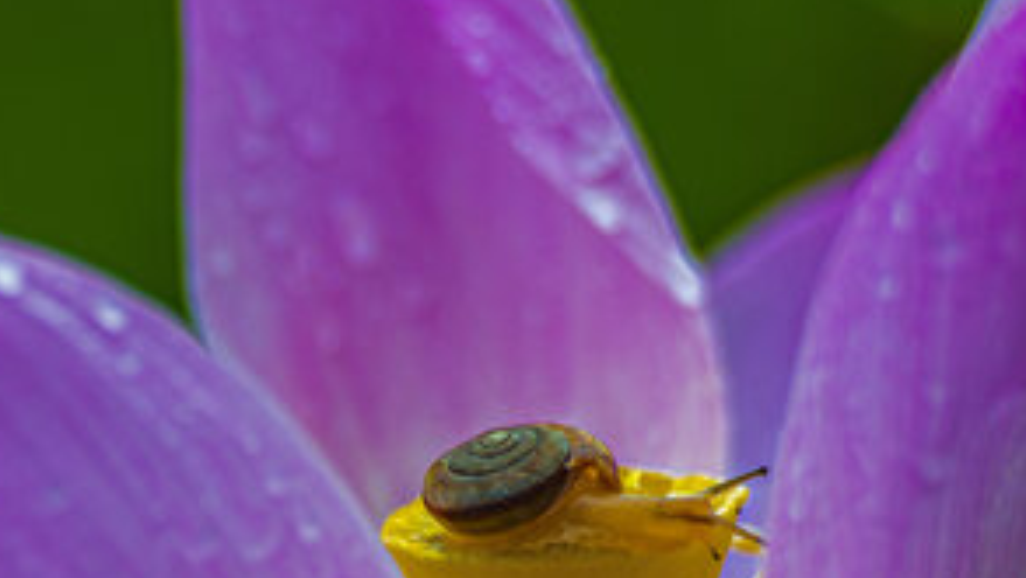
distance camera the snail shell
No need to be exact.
Roughly 11 inches.
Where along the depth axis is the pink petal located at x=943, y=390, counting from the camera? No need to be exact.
Roughly 9 inches.
